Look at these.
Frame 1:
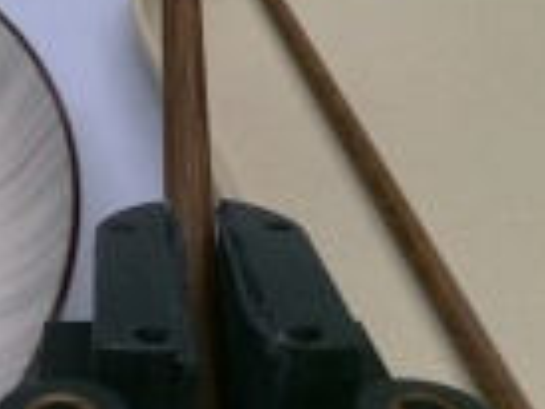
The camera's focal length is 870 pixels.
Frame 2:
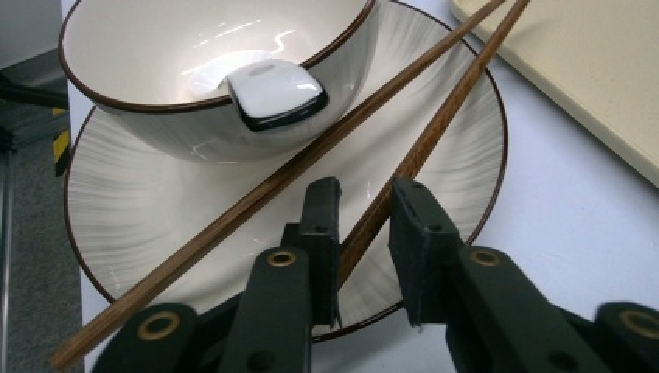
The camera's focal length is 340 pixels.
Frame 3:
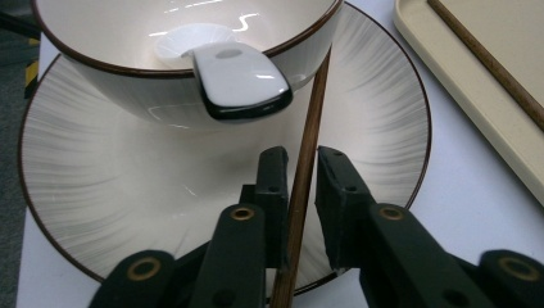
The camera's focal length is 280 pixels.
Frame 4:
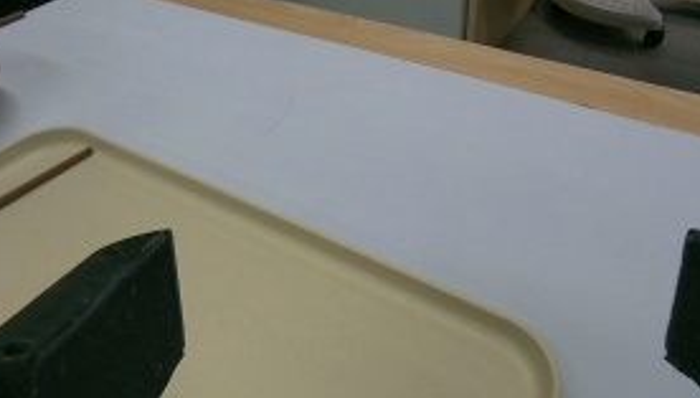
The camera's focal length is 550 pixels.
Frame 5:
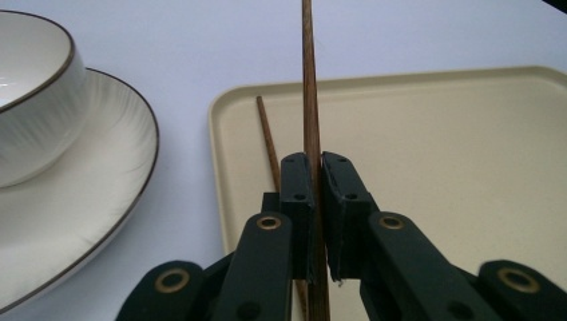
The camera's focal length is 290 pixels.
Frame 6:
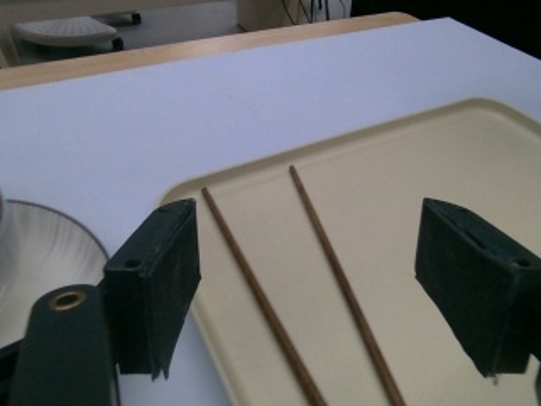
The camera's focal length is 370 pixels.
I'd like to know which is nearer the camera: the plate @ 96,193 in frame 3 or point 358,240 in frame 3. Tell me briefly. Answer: It looks like point 358,240 in frame 3 is nearer.
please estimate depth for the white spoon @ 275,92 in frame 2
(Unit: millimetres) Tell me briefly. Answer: Around 68 millimetres.
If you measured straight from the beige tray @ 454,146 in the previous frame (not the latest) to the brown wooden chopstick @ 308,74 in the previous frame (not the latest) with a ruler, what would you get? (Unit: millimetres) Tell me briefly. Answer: Somewhere around 162 millimetres.
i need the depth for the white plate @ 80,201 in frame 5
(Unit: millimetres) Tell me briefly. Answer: I'd estimate 169 millimetres.
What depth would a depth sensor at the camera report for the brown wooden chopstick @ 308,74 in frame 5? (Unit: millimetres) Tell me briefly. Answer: It's roughly 139 millimetres from the lens.
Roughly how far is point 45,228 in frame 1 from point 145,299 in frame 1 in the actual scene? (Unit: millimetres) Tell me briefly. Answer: 88 millimetres
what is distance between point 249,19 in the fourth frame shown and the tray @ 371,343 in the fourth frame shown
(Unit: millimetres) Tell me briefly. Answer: Looks like 431 millimetres.
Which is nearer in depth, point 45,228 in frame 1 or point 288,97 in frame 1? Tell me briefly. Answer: Point 45,228 in frame 1 is closer to the camera.
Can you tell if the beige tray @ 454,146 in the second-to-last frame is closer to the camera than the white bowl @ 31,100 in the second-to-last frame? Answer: no
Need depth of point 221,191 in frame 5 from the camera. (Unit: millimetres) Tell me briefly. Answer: I'd say 177 millimetres.
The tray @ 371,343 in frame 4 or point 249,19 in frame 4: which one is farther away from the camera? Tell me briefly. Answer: It's point 249,19 in frame 4.
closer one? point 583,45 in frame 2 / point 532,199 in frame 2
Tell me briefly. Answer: Closer: point 532,199 in frame 2
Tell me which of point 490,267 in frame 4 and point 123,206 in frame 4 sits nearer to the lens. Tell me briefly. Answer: Point 490,267 in frame 4 is closer.
